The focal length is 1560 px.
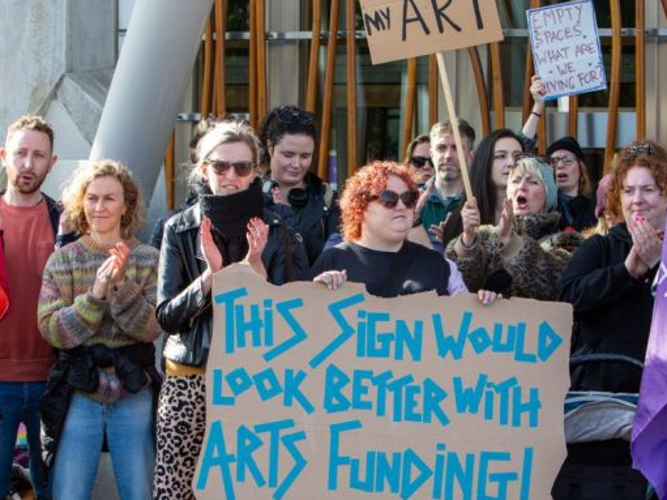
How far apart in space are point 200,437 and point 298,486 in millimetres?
595

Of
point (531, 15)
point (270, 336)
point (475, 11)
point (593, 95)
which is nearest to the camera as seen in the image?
point (270, 336)

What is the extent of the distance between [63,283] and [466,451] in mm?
1732

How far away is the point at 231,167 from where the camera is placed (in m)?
5.59

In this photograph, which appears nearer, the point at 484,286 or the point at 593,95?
the point at 484,286

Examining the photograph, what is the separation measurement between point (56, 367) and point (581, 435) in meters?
2.03

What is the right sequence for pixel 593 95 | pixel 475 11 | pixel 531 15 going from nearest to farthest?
pixel 475 11, pixel 531 15, pixel 593 95

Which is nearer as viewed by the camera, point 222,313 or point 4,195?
point 222,313

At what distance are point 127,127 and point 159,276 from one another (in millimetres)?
1860

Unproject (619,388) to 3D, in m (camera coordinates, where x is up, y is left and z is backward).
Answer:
(-0.49, -1.01, -5.48)

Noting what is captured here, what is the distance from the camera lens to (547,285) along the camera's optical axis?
598cm

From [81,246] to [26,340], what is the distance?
22.2 inches

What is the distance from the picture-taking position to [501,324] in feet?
16.9

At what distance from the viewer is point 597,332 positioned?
561cm

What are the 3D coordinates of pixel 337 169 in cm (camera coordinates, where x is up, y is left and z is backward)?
(70, -3, -1355)

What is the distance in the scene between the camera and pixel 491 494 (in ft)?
16.7

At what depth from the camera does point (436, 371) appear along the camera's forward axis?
17.0ft

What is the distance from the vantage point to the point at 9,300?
20.6 feet

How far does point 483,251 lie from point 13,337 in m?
1.92

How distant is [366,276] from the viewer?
210 inches

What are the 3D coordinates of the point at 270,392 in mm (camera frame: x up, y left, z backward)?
(-477, 210, -5238)

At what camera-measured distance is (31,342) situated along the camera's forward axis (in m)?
6.28

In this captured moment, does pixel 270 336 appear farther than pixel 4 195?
No
